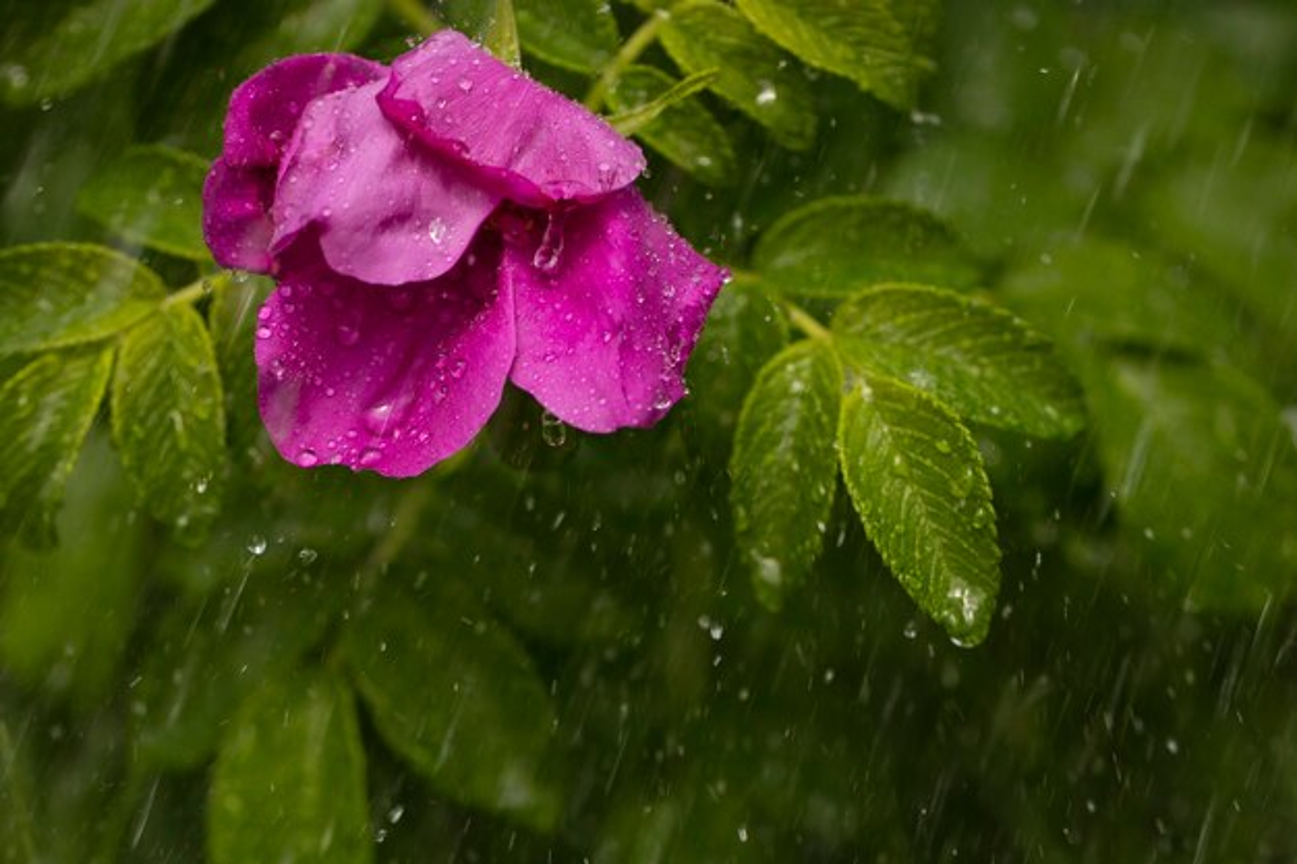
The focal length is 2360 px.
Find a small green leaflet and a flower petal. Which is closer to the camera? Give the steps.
Small green leaflet: at (923, 500), depth ≈ 32.5 cm
Flower petal: at (506, 125), depth ≈ 28.8 cm
Depths: 28.8 < 32.5
Closer: flower petal
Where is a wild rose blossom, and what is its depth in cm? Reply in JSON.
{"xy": [444, 255], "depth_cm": 28.5}
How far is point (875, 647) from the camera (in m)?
0.432
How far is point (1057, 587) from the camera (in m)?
0.426
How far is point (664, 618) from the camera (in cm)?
41.5
